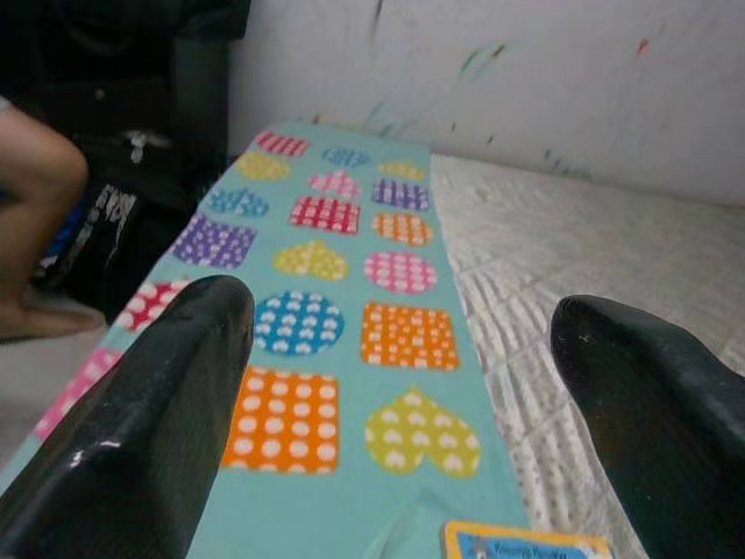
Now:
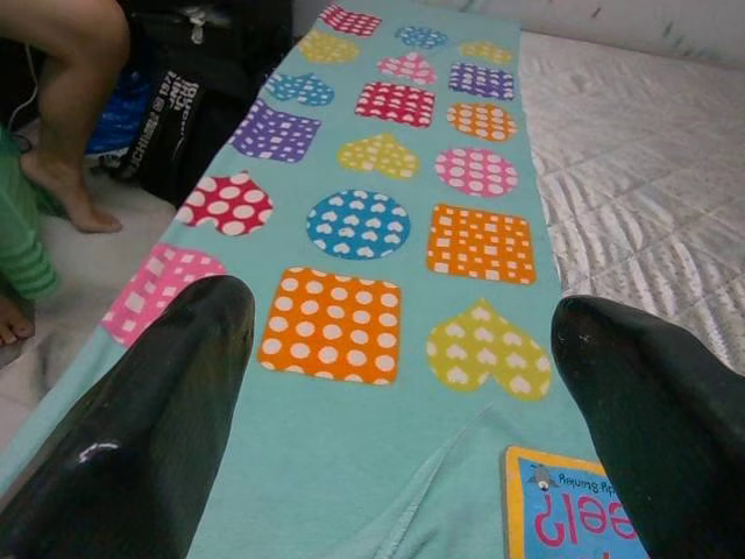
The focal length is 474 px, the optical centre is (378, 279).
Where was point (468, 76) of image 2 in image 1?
[388, 190]
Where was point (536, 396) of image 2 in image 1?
[468, 472]
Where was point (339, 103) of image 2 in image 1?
[273, 214]
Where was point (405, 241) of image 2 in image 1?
[340, 337]
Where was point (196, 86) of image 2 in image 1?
[133, 199]
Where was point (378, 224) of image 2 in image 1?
[314, 322]
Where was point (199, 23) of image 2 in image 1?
[140, 145]
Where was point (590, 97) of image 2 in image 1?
[493, 207]
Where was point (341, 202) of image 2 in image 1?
[279, 303]
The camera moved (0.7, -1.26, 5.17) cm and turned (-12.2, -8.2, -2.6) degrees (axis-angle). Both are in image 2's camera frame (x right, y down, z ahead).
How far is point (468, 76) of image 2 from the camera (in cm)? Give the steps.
Match in image 1: (388, 190)
Lens distortion: small
With the camera's turn undone = (388, 190) rotated by (12.2, 8.2, 2.6) degrees = (467, 79)
Shift in y = 79 - 76 = 3 px, too small to triangulate
Estimated depth ≈ 96.5 cm
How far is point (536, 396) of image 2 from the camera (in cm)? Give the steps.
Match in image 1: (468, 472)
Lens distortion: small
With the camera's turn undone = (468, 472) rotated by (12.2, 8.2, 2.6) degrees = (526, 372)
Shift in y = 372 - 396 = -24 px
Pixels from centre = 372 - 279 = 93 px
Depth = (focal length * move down - pixels from centre * move ahead) / shift = (474 * (-1.26) - 93 * 5.17) / (-24) = (-597.24 - 480.81) / (-24) = -1078.05 / (-24) = 44.9 cm
